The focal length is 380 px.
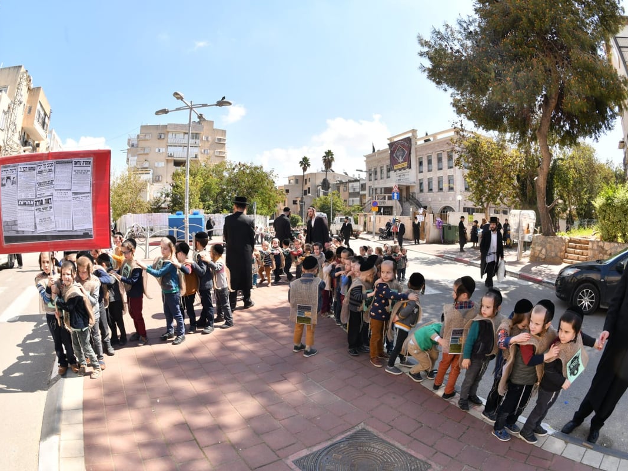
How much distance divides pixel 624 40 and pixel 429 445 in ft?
105

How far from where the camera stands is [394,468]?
3.10 meters

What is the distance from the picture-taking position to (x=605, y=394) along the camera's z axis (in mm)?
3647

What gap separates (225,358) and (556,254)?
14.3 metres

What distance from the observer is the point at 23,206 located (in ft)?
14.5

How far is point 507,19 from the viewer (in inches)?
533

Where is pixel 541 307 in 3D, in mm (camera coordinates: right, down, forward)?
(1934, 614, 3276)

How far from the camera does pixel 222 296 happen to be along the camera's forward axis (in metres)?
6.29

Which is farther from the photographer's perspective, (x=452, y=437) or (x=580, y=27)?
(x=580, y=27)

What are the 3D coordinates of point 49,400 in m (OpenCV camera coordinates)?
(-2.92, 1.82, 4.06)

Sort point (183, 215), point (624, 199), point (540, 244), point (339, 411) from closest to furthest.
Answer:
point (339, 411) < point (624, 199) < point (540, 244) < point (183, 215)

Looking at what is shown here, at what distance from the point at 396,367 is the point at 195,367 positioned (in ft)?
8.40

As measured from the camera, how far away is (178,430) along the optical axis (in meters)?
3.49

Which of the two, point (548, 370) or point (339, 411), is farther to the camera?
point (339, 411)

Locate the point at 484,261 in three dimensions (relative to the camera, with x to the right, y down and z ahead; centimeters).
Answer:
(461, 69, 1038)

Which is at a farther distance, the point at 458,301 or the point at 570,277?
the point at 570,277

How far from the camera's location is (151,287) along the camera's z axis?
976 cm

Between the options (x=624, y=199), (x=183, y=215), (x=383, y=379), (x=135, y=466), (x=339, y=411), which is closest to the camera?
(x=135, y=466)

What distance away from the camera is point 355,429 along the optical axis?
3.60 metres

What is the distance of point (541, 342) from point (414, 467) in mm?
1518

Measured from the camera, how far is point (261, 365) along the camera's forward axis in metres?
4.91

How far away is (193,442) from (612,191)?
49.2ft

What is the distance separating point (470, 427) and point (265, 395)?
6.86ft
